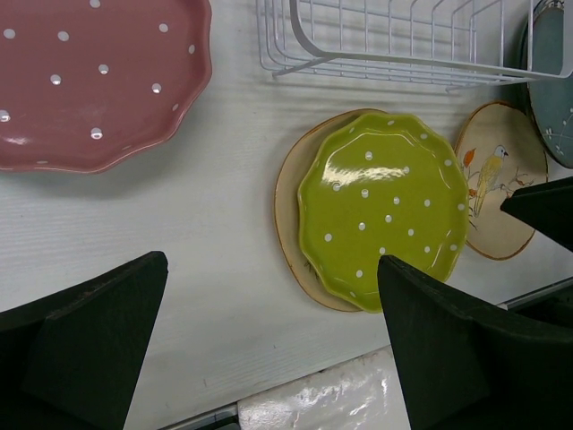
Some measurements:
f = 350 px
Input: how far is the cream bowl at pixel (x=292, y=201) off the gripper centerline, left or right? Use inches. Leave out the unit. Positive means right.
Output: +0.5
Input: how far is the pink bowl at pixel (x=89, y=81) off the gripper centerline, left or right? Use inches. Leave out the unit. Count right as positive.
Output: -4.9
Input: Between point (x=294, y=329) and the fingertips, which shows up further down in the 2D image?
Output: point (x=294, y=329)
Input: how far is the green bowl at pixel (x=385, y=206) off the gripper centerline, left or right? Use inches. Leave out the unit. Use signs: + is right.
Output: +4.3
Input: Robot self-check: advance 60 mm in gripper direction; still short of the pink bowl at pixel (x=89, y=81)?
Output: yes
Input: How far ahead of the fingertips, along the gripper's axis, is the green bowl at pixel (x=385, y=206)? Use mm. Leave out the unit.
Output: 154
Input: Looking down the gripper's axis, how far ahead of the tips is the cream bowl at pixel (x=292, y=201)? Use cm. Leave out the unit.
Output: 13.2
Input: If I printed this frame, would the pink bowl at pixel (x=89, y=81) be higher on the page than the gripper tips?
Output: yes
